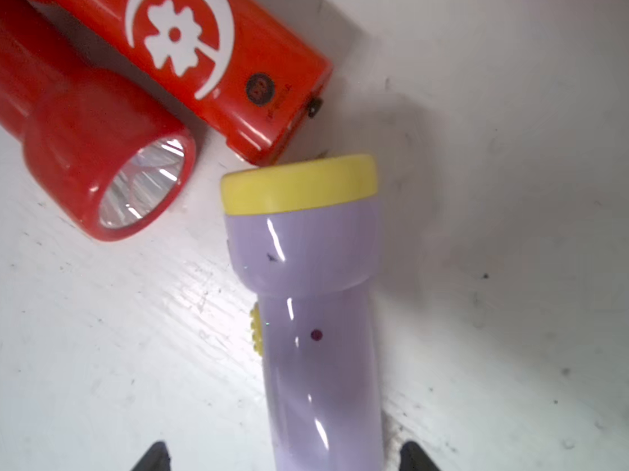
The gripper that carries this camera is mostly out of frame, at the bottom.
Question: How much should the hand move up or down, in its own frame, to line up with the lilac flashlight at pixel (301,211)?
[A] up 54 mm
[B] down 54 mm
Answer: A

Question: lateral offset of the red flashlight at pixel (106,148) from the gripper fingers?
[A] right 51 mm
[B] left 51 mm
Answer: B

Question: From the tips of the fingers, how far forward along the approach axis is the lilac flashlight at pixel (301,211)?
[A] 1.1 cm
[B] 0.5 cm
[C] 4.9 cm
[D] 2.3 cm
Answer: D

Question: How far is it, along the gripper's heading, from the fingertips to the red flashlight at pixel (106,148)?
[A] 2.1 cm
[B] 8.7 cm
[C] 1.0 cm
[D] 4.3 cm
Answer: D

